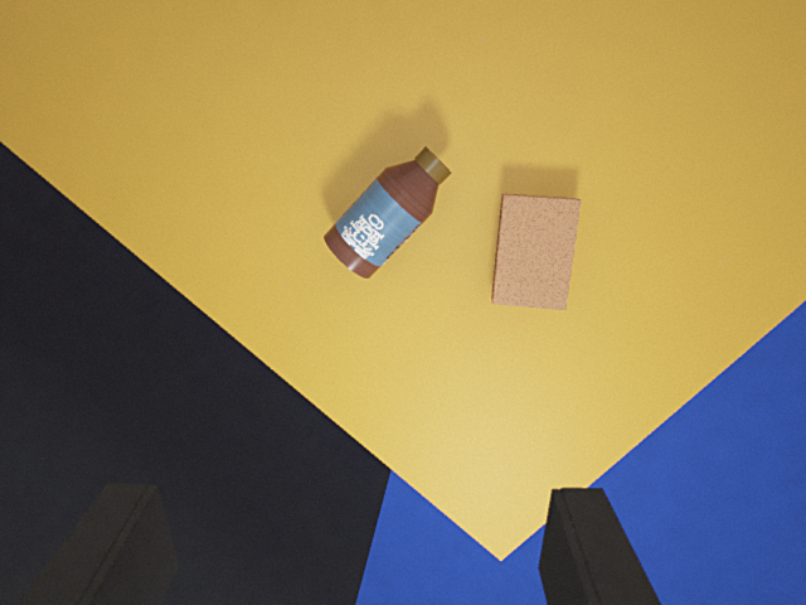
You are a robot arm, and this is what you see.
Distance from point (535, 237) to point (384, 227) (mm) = 124 mm
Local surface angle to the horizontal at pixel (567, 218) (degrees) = 0 degrees
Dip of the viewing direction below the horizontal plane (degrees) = 75 degrees
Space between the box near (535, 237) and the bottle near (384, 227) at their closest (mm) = 45 mm
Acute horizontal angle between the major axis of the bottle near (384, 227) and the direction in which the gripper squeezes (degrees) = 46 degrees
